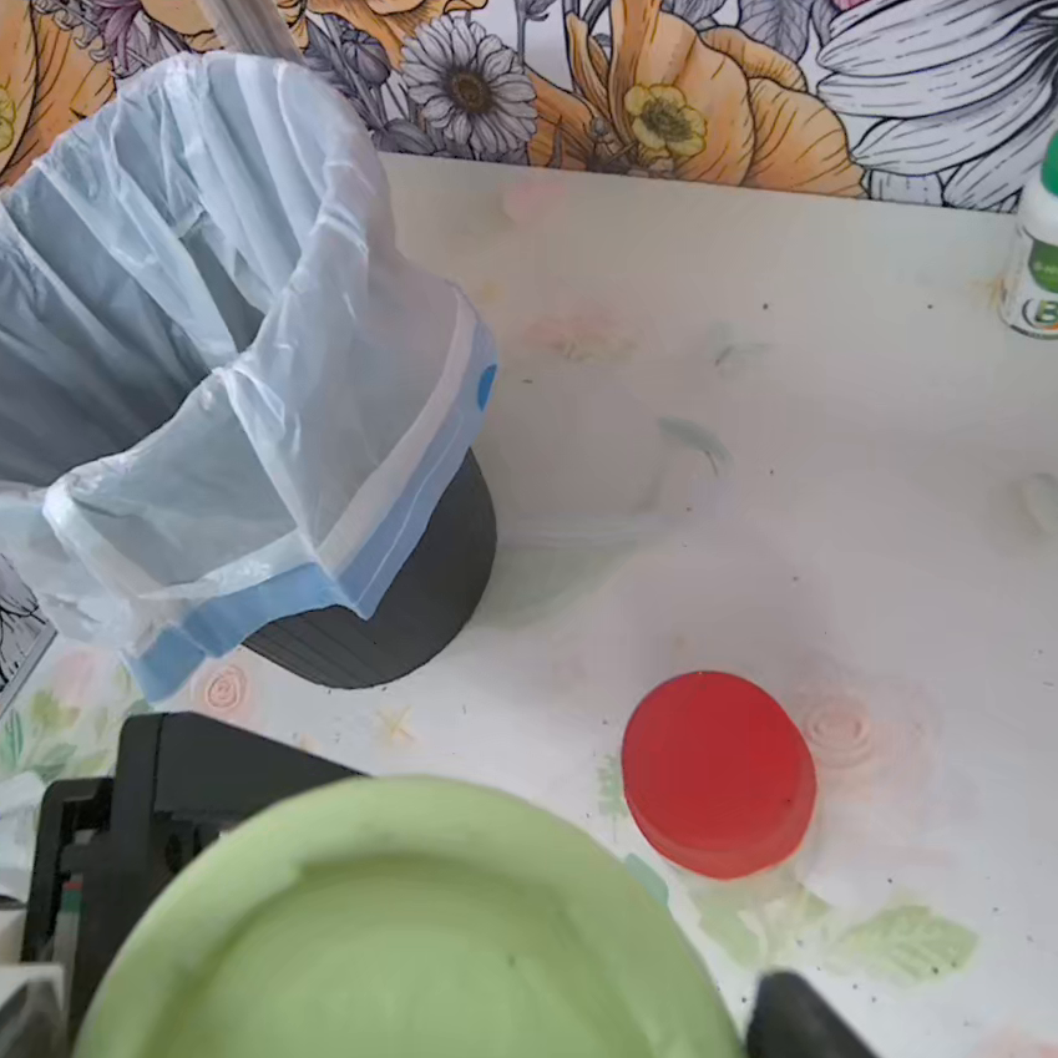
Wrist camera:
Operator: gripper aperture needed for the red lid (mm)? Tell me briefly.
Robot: Somewhere near 67 mm.
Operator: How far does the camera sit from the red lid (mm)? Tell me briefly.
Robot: 313 mm or so.
